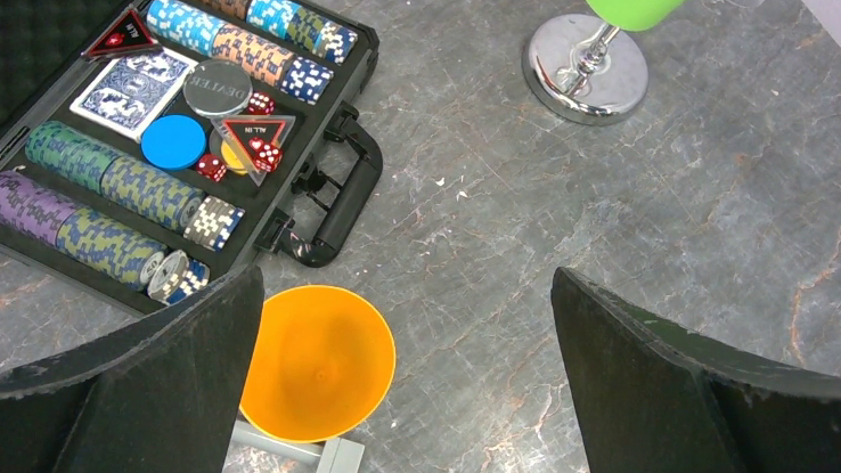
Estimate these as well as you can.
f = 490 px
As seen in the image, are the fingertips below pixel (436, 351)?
no
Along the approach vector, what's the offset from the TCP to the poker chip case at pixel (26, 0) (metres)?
0.308 m
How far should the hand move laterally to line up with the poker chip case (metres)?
0.310 m left
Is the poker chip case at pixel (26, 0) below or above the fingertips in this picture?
above
